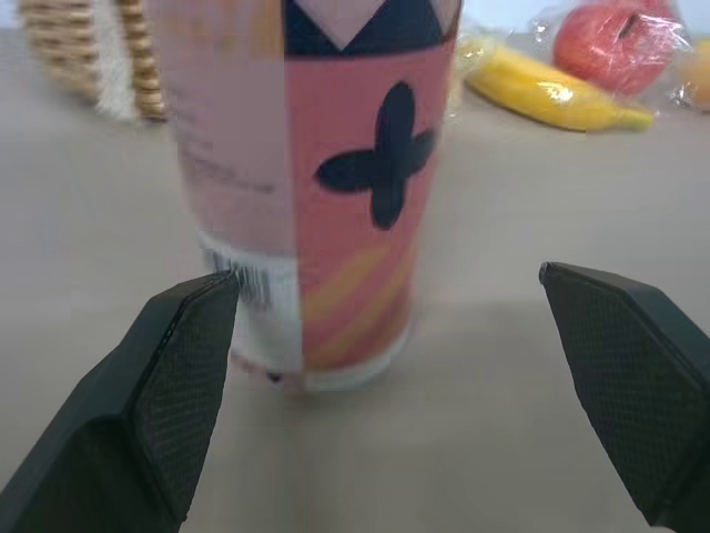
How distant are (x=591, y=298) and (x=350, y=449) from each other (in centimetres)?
6.4

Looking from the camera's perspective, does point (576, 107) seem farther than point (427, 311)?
Yes

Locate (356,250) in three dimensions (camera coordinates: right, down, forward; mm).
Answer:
(0, -3, 93)

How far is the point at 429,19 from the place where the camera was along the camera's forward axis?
0.235ft

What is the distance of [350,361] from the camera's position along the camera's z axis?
0.370 ft

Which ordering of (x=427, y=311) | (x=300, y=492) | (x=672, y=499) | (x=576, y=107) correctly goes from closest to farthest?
(x=672, y=499) < (x=300, y=492) < (x=427, y=311) < (x=576, y=107)

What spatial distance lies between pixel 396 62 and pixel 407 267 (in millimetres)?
51

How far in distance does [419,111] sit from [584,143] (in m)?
0.265

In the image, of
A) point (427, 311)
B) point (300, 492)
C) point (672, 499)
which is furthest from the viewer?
point (427, 311)

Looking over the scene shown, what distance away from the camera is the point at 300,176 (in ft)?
0.261

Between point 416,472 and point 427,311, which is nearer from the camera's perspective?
point 416,472

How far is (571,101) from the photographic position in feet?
0.939

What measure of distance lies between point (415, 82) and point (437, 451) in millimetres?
84

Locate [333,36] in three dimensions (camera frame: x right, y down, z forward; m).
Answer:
(-0.004, -0.034, 0.066)

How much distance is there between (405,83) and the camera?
0.075 meters

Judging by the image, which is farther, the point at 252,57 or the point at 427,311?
the point at 427,311

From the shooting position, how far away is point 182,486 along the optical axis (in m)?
0.067

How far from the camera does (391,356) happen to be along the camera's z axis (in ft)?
0.422

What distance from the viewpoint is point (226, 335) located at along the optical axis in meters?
0.089

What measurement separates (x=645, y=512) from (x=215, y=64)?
3.86 inches

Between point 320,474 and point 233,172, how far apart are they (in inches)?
2.70

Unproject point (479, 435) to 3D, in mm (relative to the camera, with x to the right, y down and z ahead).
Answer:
(31, 43, 109)

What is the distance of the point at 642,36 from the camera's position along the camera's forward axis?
0.296 meters
